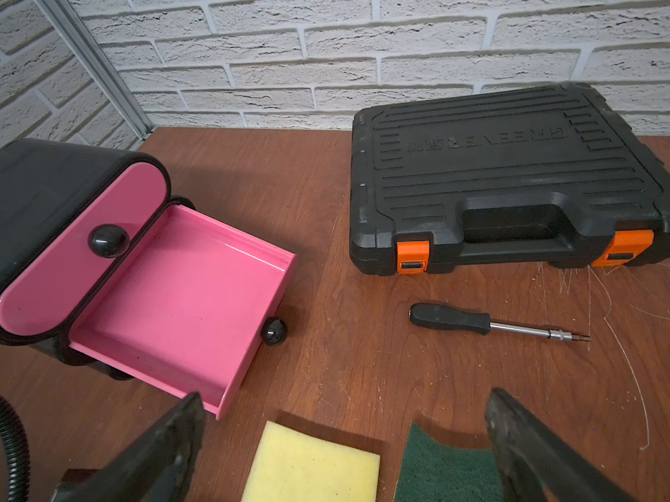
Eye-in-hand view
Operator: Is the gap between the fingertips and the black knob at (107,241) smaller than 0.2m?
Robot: no
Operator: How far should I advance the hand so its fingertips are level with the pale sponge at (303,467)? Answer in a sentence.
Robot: Along the gripper's pointing direction, the pale sponge at (303,467) lies ahead of the fingertips by 8.5cm.
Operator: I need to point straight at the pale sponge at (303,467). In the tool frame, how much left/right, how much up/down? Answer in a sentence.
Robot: Aligning the claw with the pale sponge at (303,467) in the gripper frame takes 4.1cm left and 20.0cm down.
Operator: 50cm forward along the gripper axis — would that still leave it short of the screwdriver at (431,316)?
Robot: no
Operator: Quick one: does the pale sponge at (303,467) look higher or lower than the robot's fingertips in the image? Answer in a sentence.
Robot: In the image, the pale sponge at (303,467) appears lower than the robot's fingertips.
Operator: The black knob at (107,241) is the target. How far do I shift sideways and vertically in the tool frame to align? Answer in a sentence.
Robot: In the tool frame, pointing the fingers straight at the black knob at (107,241) calls for a shift of 22.2cm left and 2.5cm down.
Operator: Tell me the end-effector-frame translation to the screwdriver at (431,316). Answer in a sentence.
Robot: The TCP reaches the screwdriver at (431,316) after a tool-frame translation of 9.5cm right, 12.1cm down and 19.1cm forward.
